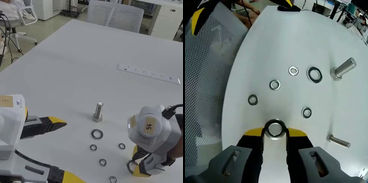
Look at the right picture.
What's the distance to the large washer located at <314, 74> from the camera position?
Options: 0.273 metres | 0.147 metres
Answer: 0.147 metres
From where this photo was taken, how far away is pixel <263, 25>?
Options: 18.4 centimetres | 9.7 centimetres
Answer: 18.4 centimetres
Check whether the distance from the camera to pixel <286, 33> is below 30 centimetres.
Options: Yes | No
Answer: Yes
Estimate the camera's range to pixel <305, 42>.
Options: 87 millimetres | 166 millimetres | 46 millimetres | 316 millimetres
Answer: 166 millimetres
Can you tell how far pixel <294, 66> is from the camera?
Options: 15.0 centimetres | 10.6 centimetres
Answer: 15.0 centimetres
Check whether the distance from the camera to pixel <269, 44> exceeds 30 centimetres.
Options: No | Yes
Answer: No
